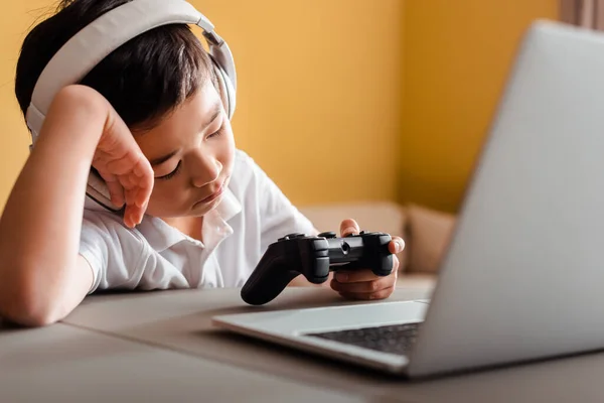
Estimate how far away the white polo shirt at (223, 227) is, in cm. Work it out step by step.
Endpoints: (91, 290), (309, 221)
True size: about 35.6 cm
Size in pixels = sqrt((309 - 91)^2 + (290 - 221)^2) = 229 px
Focal length: about 790 px
Depth = focal length * true size / size in pixels = 790 * 35.6 / 229 = 122.8 cm
